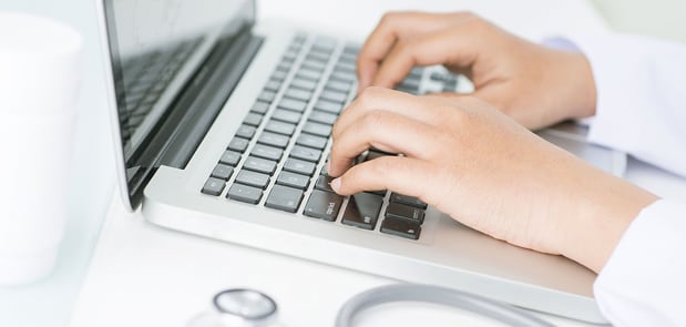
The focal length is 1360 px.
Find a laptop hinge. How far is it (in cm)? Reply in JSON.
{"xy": [206, 96], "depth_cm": 81.3}
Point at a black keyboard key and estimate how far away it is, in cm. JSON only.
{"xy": [362, 211], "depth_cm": 70.2}
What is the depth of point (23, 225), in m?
0.617
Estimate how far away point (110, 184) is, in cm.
73.9
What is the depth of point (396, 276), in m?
0.673
